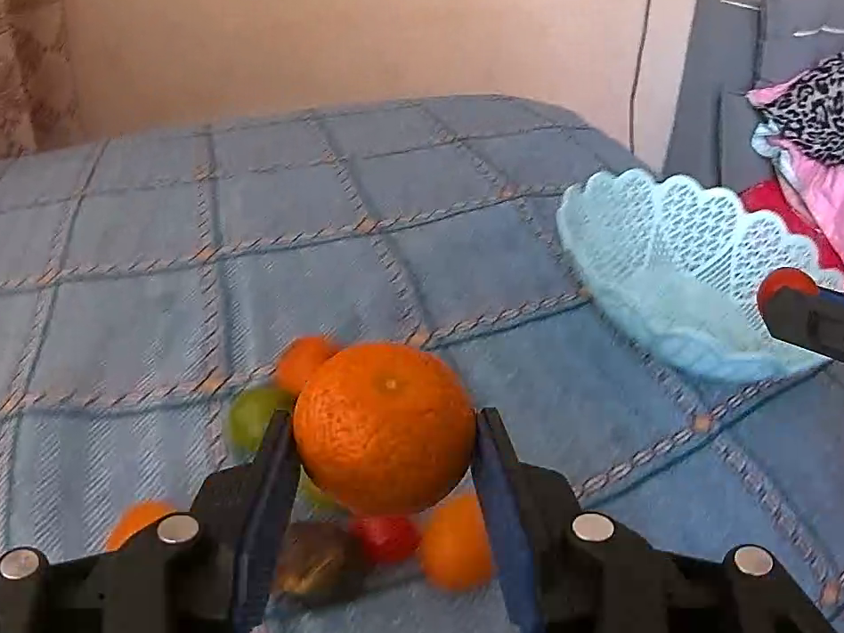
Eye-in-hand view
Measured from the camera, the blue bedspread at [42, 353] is two hundred ninety-nine millimetres away.
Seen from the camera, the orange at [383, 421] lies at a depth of one hundred three millimetres.
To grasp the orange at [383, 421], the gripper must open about thirty-seven millimetres.
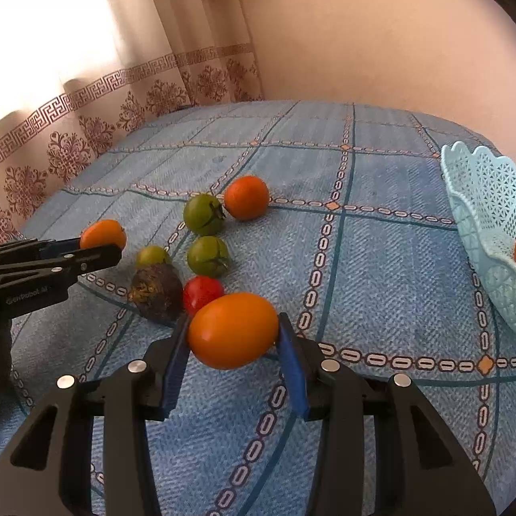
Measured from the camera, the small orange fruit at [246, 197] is one hundred ninety-one millimetres away.
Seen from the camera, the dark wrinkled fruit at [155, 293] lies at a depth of one hundred forty-four millimetres.
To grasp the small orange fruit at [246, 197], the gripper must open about thirty-eight millimetres.
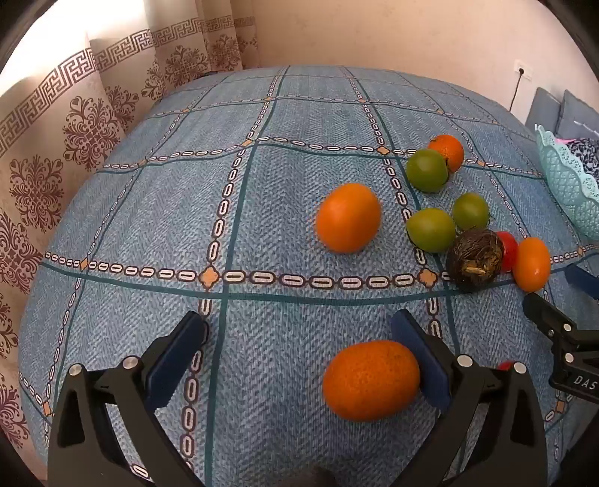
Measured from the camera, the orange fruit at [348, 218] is one hundred thirteen millimetres away.
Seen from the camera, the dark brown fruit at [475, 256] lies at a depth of ninety-eight millimetres.
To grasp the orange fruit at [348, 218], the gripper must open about forty millimetres.
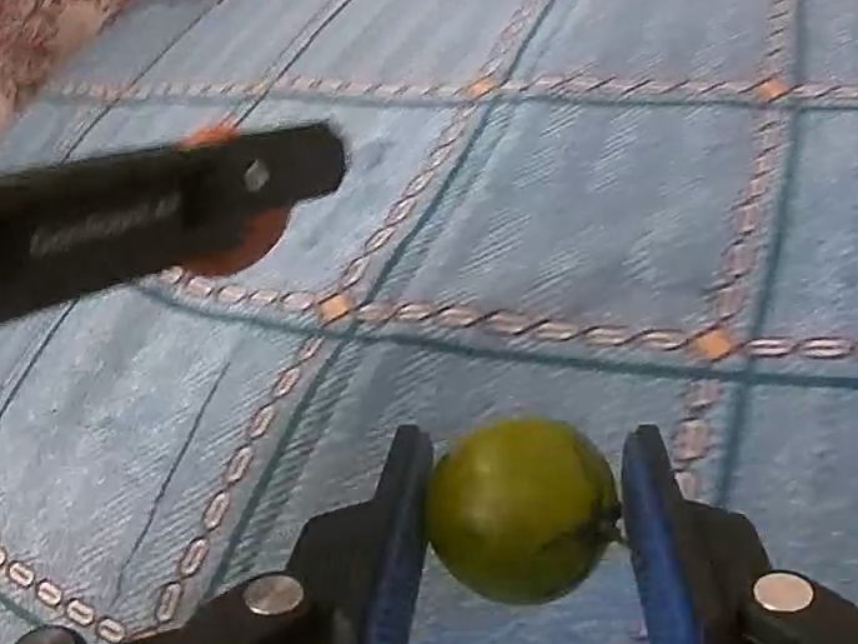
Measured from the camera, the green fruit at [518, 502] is one hundred four millimetres away.
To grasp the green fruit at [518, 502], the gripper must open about twenty-eight millimetres.
